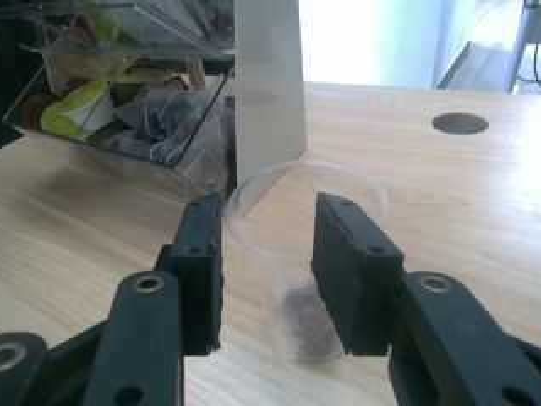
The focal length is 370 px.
Input: the cup @ (273, 279) further from lens than the spot at pixel (337, 305)
Return JSON.
Output: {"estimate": true}
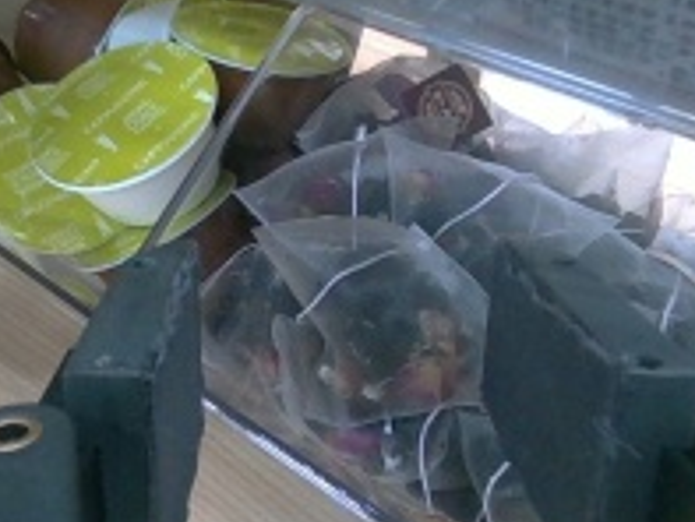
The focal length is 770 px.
Input: the pyramid tea bags @ (382, 301) further from lens than the spot at pixel (485, 5)
Return JSON.
Output: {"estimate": true}
